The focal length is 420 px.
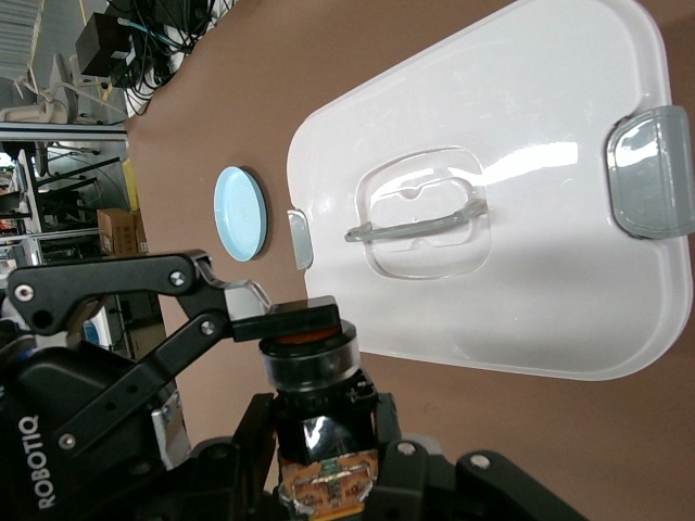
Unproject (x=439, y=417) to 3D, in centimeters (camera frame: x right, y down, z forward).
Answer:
(11.7, 20.3, 54.8)

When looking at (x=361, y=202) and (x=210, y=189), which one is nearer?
(x=361, y=202)

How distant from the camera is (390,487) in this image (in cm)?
9.3

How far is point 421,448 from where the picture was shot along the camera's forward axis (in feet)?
0.38

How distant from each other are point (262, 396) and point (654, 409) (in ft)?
1.22

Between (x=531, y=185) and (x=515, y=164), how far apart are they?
0.057 feet

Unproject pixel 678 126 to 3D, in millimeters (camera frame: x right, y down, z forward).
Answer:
(164, -68, 208)

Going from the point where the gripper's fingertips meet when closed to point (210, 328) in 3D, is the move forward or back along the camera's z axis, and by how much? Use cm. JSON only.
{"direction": "back", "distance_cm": 2.1}

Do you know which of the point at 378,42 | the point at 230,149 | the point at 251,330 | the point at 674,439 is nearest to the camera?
the point at 251,330

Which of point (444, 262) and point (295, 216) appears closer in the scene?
point (444, 262)

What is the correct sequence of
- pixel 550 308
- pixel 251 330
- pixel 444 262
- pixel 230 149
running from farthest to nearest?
pixel 230 149 → pixel 444 262 → pixel 550 308 → pixel 251 330

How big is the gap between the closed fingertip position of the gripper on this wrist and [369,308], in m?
0.23

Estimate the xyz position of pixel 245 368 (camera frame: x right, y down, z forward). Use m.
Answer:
(-0.235, 0.240, 0.947)

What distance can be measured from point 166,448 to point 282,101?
0.63 meters

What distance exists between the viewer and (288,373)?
134 millimetres

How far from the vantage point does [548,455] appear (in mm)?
443

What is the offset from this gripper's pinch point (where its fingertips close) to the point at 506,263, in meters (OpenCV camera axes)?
(0.116, -0.059, 0.119)

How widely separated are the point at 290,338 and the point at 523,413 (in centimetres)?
40.3

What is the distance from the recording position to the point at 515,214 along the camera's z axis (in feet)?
0.90

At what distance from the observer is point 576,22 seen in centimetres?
22.6

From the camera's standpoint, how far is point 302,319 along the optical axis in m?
0.14

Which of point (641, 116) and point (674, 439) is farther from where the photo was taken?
point (674, 439)

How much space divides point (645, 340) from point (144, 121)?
1.25 metres

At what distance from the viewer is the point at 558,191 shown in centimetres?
25.0

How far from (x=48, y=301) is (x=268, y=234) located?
0.65m

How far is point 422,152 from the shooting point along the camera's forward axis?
0.32m

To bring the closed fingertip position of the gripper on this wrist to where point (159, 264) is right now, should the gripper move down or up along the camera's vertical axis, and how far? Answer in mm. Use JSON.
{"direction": "up", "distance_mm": 59}
